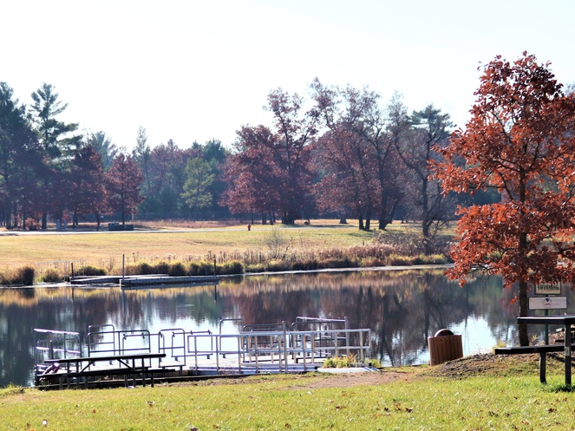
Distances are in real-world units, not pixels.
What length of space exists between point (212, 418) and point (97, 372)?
414 inches

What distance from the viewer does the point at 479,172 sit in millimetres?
20002

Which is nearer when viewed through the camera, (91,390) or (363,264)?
(91,390)

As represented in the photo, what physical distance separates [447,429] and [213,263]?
51.0 m

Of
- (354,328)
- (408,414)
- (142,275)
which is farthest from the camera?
(142,275)

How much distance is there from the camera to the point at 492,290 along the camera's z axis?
50405 mm

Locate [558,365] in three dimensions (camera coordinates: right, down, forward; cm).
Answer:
(468, 260, 1686)

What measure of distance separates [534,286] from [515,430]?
441 inches

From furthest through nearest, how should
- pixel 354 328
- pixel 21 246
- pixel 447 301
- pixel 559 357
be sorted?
pixel 21 246, pixel 447 301, pixel 354 328, pixel 559 357

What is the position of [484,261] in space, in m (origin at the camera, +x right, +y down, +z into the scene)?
(4.03, 0.95, 20.00)

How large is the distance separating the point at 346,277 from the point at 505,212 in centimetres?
3853

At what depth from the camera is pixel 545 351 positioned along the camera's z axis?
44.7 ft

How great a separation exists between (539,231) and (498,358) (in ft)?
11.6

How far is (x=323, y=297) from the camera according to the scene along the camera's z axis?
152 ft

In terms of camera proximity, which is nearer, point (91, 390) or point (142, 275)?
point (91, 390)

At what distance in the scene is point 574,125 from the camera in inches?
779

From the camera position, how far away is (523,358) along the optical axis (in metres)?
16.9

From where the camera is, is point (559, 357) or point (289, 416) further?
point (559, 357)

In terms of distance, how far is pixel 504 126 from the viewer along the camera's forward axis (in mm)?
20488

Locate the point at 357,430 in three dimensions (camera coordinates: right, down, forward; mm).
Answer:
(785, 2407, 10768)

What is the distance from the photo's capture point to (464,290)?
49529 millimetres

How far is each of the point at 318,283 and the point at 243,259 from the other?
11.1 m

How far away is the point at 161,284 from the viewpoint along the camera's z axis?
55.8m
